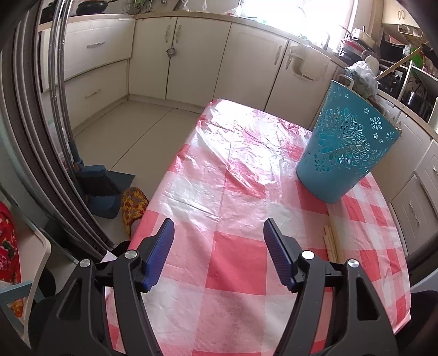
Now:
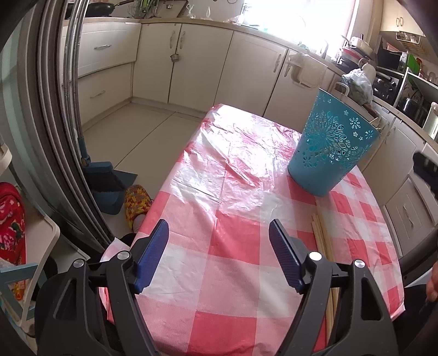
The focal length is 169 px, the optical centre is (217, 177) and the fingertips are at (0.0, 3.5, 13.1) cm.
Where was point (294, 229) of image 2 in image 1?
[305, 246]
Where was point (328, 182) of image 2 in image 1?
[341, 188]
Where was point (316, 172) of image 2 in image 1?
[330, 178]
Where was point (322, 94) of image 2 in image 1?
[336, 88]
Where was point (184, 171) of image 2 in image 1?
[176, 182]
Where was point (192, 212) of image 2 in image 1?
[186, 235]
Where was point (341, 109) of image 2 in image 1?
[361, 107]
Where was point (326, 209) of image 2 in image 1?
[338, 217]
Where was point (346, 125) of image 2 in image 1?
[366, 125]
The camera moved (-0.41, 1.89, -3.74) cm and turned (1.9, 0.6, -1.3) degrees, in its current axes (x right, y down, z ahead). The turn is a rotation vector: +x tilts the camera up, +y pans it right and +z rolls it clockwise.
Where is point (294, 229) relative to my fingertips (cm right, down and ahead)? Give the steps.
Match in image 1: (305, 246)
Lens distortion: too large to triangulate
Depth ~ 19.9 cm
Right of the camera ~ 10.1 cm
Down from the camera ~ 6.7 cm
Offset = (right, down, depth) - fingertips = (10.1, 6.7, 19.9) - (0.0, 3.5, 13.1) = (10.1, 3.2, 6.8) cm
Would the fingertips close on that exact spot? no
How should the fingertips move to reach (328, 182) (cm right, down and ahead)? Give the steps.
Match in image 1: (341, 188)
Lens distortion: too large to triangulate
Depth ~ 23.7 cm
Right of the camera ~ 18.4 cm
Down from the camera ~ 0.8 cm
Offset = (right, down, depth) - fingertips = (18.4, 0.8, 23.7) - (0.0, 3.5, 13.1) = (18.4, -2.7, 10.6) cm
Would the fingertips close on that exact spot? no
